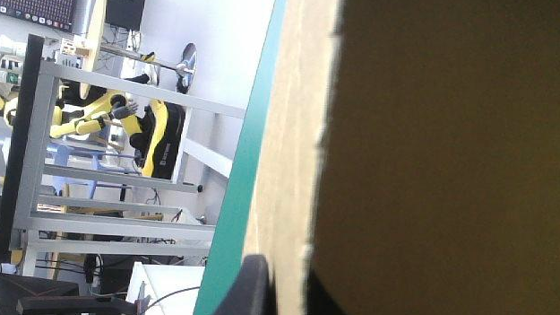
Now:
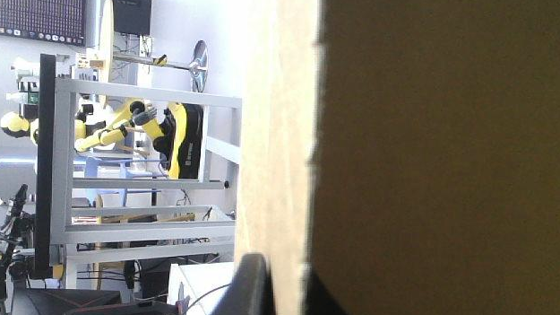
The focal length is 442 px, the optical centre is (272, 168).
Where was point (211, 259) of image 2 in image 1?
[175, 262]
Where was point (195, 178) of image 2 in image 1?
[169, 178]
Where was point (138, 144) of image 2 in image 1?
[113, 137]
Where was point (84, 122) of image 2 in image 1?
[61, 109]
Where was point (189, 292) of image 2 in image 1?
[150, 291]
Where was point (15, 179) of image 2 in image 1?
out of view
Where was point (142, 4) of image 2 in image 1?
out of view
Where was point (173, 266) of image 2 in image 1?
[136, 264]
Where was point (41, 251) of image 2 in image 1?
[2, 234]
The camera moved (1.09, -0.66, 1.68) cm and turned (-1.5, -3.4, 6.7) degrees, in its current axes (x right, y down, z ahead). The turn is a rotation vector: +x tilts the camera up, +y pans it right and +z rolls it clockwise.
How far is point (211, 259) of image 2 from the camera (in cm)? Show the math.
Same point in image 1: (175, 262)
Lens distortion: small
Without the rotation = (175, 262) rotated by (1.5, 3.4, -6.7) degrees = (213, 258)
Shift in x = 213 - 211 = 2 px, too small to triangulate
Estimated depth ≈ 251.4 cm
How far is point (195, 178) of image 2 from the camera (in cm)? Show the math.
Same point in image 1: (169, 178)
Lens distortion: small
Without the rotation = (169, 178) rotated by (1.5, 3.4, -6.7) degrees = (197, 177)
Shift in x = 197 - 195 = 2 px, too small to triangulate
Estimated depth ≈ 357.9 cm
